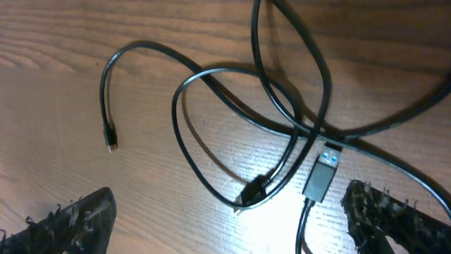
In the approach direction, what's the distance between the fingertips and the small plug at (108,131)? [cm] Just the number.
15

Gripper aimed at the small plug at (108,131), within 5cm? (Y/N)
N

